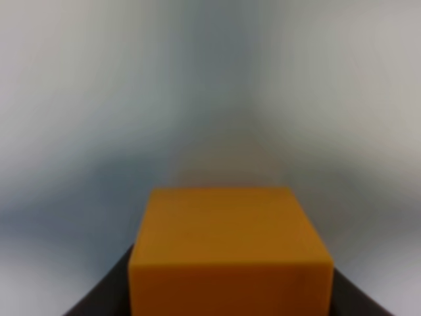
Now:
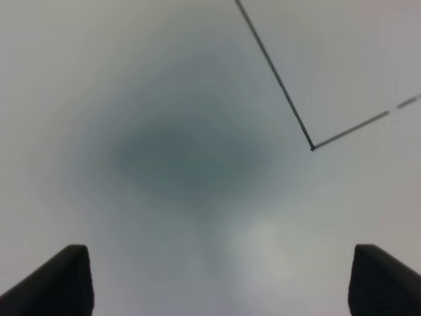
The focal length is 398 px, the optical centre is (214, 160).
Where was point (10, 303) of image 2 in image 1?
on the gripper
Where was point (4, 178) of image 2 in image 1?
out of view
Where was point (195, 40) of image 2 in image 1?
out of view
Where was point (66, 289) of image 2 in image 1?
on the gripper
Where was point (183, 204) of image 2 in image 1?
out of view
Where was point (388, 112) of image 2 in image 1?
out of view
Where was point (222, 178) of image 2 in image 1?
out of view
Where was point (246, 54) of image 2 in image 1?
out of view
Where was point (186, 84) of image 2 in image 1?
out of view
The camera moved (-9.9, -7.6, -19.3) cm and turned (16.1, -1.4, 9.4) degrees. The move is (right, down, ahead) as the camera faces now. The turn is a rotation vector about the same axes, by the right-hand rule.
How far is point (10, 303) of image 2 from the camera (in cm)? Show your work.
In image 1: it moves with the camera, so can't triangulate
Estimated depth ≈ 8.6 cm
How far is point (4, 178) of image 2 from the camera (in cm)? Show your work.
In image 1: out of view, so can't triangulate
Estimated depth ≈ 33.3 cm
